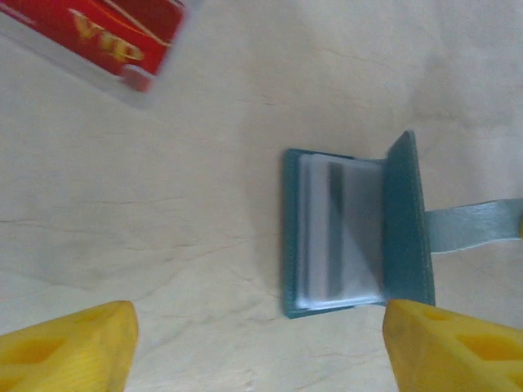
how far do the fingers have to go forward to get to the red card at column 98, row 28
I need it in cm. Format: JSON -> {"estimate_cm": 8.4}
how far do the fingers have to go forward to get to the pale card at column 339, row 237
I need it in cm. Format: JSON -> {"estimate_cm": 10.5}
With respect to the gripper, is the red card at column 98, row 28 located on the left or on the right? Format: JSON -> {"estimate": "left"}
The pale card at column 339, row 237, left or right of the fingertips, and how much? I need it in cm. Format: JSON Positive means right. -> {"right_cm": 5.2}
